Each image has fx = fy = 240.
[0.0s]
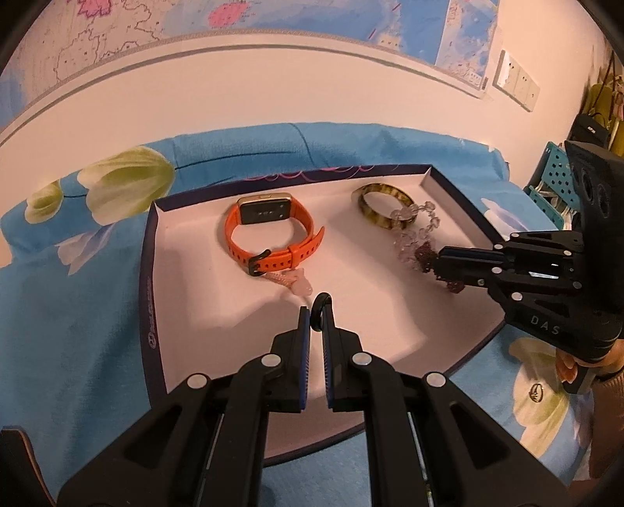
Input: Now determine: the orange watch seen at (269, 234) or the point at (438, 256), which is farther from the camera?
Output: The orange watch seen at (269, 234)
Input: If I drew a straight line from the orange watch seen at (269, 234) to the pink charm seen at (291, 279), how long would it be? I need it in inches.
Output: 1.8 inches
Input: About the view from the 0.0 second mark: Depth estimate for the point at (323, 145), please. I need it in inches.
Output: 10.1 inches
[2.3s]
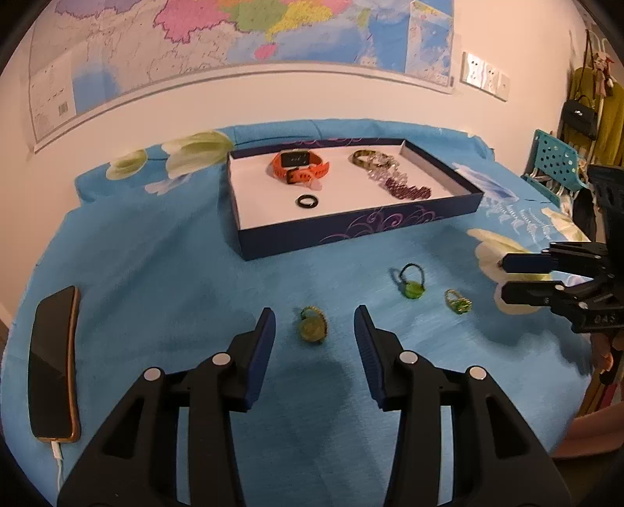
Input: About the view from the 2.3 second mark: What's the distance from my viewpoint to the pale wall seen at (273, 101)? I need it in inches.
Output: 13.6 inches
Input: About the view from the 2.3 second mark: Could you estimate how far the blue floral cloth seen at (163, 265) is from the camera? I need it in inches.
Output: 7.0 inches
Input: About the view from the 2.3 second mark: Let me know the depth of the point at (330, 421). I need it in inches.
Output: 4.1 inches
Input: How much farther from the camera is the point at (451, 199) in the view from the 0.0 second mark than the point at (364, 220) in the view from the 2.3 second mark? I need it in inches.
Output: 1.3 inches
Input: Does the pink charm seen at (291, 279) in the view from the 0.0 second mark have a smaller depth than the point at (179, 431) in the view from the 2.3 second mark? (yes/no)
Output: No
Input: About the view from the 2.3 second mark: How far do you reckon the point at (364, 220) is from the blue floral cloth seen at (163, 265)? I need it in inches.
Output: 7.1 inches
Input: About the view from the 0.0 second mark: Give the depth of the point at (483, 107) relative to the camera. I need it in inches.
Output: 12.3 inches
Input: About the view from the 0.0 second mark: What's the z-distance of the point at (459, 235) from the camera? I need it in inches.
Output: 8.8 inches
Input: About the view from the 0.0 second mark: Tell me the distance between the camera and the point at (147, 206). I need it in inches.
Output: 8.5 inches
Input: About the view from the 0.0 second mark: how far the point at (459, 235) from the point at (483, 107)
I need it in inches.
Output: 12.7 inches
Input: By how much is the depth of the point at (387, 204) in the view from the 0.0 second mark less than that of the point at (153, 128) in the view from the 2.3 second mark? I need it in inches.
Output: 2.9 inches
